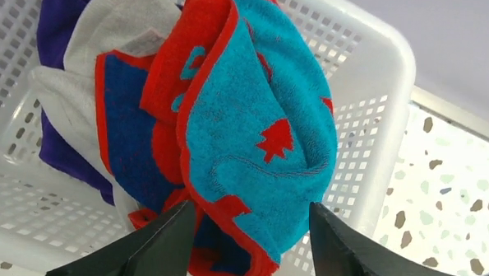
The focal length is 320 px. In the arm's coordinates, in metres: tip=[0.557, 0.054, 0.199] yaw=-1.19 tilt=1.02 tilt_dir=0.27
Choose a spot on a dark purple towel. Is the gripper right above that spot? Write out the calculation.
Dark purple towel: pixel (59, 4)
Spot straight below the gripper: (234, 208)
Offset right in the picture: about -0.151 m
Offset up in the picture: about 0.172 m
Picture right, in the arm's axes = (cos(yaw), sin(yaw)) = (cos(-1.19), sin(-1.19)) = (0.372, -0.928)
Picture up, in the arm's axes = (-sin(yaw), cos(yaw)) = (0.928, 0.372)
Move = offset right * picture right + offset up * picture up = -0.151 * (0.372, -0.928) + 0.172 * (0.928, 0.372) = (0.103, 0.204) m
New position = tip + move = (0.557, 0.054) + (0.103, 0.204) = (0.660, 0.258) m
Distance to move = sqrt(0.103^2 + 0.204^2) = 0.229 m
Lined up (within 0.02 m)? 0.229 >= 0.02, so no
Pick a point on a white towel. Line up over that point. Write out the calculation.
White towel: pixel (122, 7)
Spot straight below the gripper: (234, 208)
Offset right in the picture: about -0.090 m
Offset up in the picture: about 0.155 m
Picture right, in the arm's axes = (cos(yaw), sin(yaw)) = (cos(-1.19), sin(-1.19)) = (0.372, -0.928)
Picture up, in the arm's axes = (-sin(yaw), cos(yaw)) = (0.928, 0.372)
Move = offset right * picture right + offset up * picture up = -0.090 * (0.372, -0.928) + 0.155 * (0.928, 0.372) = (0.110, 0.141) m
New position = tip + move = (0.557, 0.054) + (0.110, 0.141) = (0.667, 0.195) m
Distance to move = sqrt(0.110^2 + 0.141^2) = 0.179 m
Already lined up (within 0.02 m)? 0.179 >= 0.02, so no
